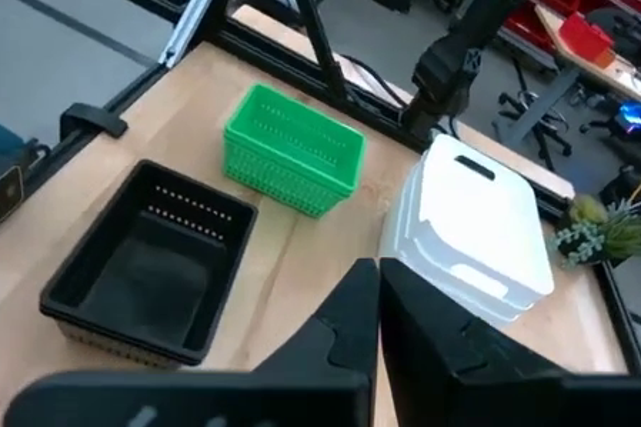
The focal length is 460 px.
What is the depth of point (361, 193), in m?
0.604
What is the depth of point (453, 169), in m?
0.519
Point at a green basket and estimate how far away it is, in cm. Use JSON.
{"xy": [303, 144], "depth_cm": 57.7}
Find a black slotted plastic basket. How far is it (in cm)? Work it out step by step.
Pixel: (134, 294)
Endpoints: (113, 351), (183, 176)
Size in pixels = √((183 − 113)² + (351 − 176)²) = 188 px
Physical size ≈ 15.4 cm
Distance from the camera = focal length × physical size ÷ size in pixels = 460 × 15.4 ÷ 188 = 37.7 cm
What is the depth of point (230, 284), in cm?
36.1
